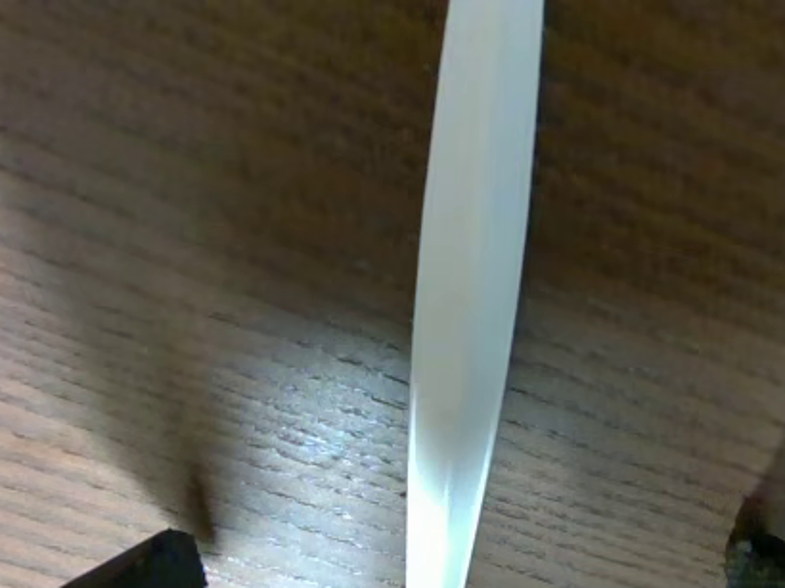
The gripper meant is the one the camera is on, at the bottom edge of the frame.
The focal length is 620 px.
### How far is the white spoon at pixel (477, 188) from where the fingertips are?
5.9cm

